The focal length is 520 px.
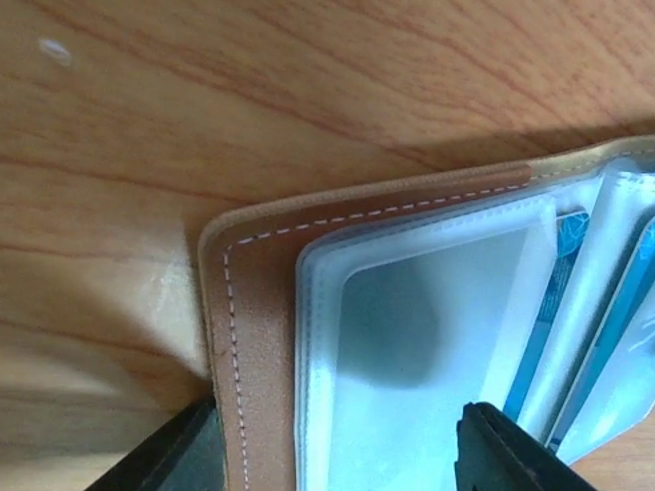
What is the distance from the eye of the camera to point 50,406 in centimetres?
8.1

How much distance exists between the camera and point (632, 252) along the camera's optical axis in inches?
4.20

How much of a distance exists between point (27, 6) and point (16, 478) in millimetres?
73

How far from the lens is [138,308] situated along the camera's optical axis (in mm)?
78

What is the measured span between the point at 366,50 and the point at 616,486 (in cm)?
24.7

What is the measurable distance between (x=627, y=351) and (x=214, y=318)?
108 mm

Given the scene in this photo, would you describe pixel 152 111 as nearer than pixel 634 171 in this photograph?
Yes

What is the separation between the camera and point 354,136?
79 millimetres

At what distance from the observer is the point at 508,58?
8.4 centimetres

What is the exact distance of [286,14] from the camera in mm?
66

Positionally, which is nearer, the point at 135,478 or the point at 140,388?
the point at 135,478

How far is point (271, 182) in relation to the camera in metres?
0.077

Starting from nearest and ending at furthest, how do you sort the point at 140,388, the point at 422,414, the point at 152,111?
the point at 152,111
the point at 140,388
the point at 422,414

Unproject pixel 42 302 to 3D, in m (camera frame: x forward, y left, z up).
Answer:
(0.071, 0.039, -0.008)

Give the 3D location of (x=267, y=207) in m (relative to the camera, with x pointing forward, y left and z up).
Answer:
(0.078, 0.009, 0.006)

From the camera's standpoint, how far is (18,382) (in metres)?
0.076

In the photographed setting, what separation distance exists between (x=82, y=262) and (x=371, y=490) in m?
0.080

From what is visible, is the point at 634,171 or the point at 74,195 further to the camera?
the point at 634,171

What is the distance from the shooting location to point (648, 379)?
0.495ft

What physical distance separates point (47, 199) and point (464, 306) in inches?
2.72

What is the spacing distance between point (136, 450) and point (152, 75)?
2.00 inches

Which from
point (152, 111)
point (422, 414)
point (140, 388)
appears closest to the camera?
point (152, 111)

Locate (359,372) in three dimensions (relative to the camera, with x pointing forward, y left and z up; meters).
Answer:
(0.091, -0.006, -0.022)
